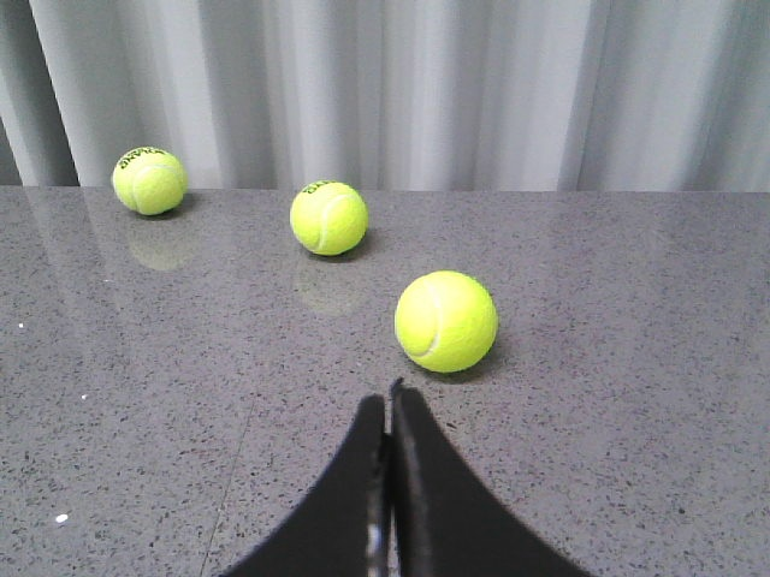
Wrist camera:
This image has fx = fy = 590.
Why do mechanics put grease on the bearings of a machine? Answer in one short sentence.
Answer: Grease reduces friction and wear between the moving parts.
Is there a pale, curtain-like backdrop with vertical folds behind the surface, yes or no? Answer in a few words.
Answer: Yes, there is
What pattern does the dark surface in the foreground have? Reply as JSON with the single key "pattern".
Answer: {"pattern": "speckled"}
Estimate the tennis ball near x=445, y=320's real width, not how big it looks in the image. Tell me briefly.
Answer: In reality, the tennis ball near x=445, y=320 is 2.6 inches wide.
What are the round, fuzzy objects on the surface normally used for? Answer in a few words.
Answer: Playing tennis
